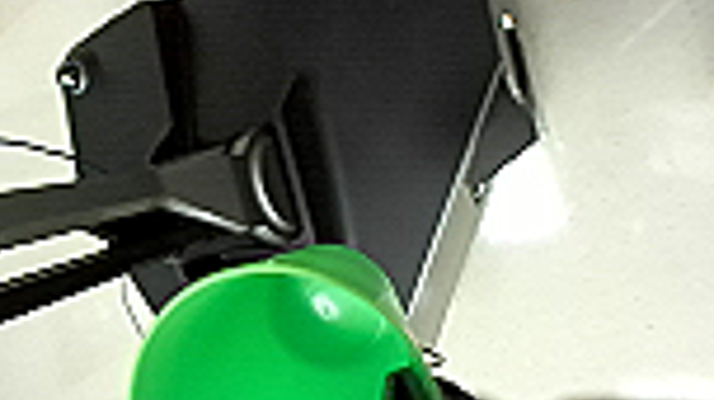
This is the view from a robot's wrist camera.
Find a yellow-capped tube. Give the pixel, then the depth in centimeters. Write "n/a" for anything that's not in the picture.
n/a
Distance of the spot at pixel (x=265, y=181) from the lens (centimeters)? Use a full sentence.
The range from the camera to the spot at pixel (x=265, y=181) is 42.0 centimeters.
